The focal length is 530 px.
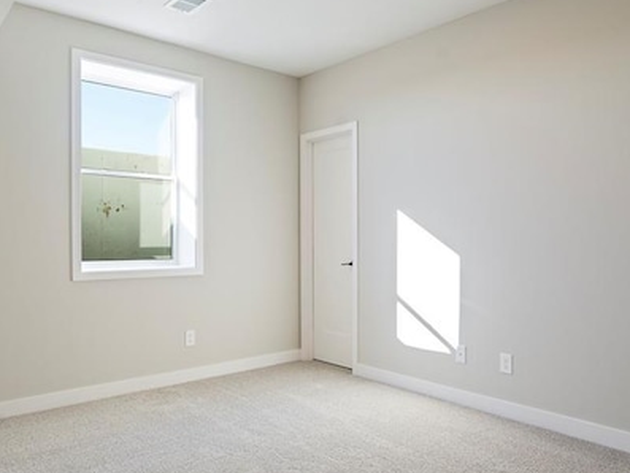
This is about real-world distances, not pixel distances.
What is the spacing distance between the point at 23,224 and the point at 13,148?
1.69 ft

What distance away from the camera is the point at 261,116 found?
4921mm

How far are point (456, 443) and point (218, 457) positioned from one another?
4.44 ft

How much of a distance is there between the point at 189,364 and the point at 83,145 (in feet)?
6.41

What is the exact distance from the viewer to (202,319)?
448cm

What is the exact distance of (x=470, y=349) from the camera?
3702 millimetres

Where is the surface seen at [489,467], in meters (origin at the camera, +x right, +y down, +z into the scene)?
(0.90, 1.19, 2.71)

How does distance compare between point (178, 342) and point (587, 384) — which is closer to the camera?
point (587, 384)

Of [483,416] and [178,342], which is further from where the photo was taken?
[178,342]

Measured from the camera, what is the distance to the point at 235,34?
13.4 feet

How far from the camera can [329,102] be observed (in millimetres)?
4875

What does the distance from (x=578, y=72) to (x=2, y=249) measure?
382 cm

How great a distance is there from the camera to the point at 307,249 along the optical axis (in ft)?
16.9

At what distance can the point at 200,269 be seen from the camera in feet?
14.7

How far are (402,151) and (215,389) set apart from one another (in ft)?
7.85

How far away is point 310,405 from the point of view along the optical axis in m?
3.73

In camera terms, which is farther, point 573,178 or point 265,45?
point 265,45

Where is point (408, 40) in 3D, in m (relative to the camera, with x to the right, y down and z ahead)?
(0.74, -1.54, 4.15)

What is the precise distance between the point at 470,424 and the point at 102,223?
10.1 feet

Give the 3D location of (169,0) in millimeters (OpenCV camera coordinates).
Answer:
(-965, -1557, 3478)

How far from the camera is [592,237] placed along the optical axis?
308 cm
